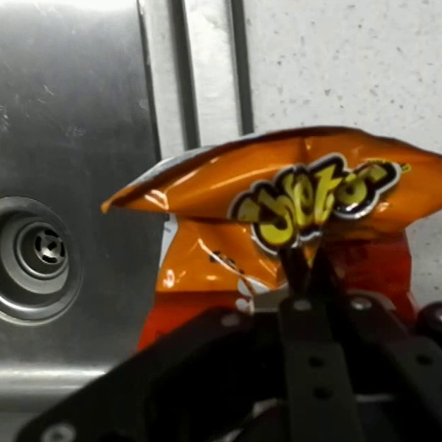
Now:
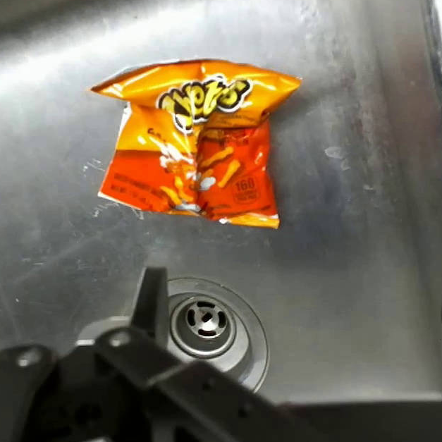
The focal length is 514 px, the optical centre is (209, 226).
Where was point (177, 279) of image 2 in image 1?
[15, 196]
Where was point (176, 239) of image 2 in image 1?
[17, 159]
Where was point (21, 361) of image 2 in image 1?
on the gripper
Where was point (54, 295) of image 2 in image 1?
out of view
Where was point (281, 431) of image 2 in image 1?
on the gripper
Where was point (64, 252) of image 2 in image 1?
out of view
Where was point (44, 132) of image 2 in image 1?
out of view
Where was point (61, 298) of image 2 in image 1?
out of view
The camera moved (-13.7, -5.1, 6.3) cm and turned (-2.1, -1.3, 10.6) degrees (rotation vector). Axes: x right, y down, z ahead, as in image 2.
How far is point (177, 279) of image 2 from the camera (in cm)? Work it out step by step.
In image 1: (15, 196)
Lens distortion: small
Corrected for the turn = (15, 196) rotated by (2.1, 1.3, -10.6) degrees = (24, 212)
Parallax in x = 24 − 177 = -153 px
Pixels from centre = 24 − 209 = -185 px
Depth = (focal length × move right − pixels from centre × move ahead) / parallax = (514 × (-13.7) − (-185) × 6.3) / (-153) = (-7041.8 − (-1165.5)) / (-153) = -5876.3 / (-153) = 38.4 cm
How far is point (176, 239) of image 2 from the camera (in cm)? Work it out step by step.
In image 1: (17, 159)
Lens distortion: small
Corrected for the turn = (17, 159) rotated by (2.1, 1.3, -10.6) degrees = (19, 176)
Parallax in x = 19 − 176 = -157 px
Pixels from centre = 19 − 209 = -190 px
Depth = (focal length × move right − pixels from centre × move ahead) / parallax = (514 × (-13.7) − (-190) × 6.3) / (-157) = (-7041.8 − (-1197)) / (-157) = -5844.8 / (-157) = 37.2 cm
